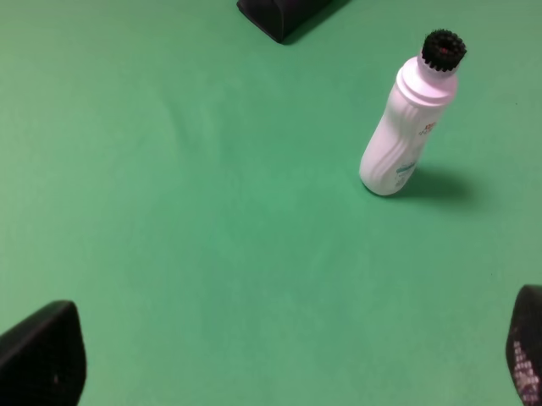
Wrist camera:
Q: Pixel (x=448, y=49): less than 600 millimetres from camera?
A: yep
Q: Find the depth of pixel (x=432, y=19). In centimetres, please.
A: 56.4 centimetres
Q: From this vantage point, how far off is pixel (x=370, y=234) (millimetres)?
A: 412 millimetres
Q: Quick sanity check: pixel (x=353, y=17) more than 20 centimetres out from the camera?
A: yep
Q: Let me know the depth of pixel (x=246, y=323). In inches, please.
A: 14.4 inches
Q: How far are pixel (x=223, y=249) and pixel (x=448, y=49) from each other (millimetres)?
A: 209 millimetres
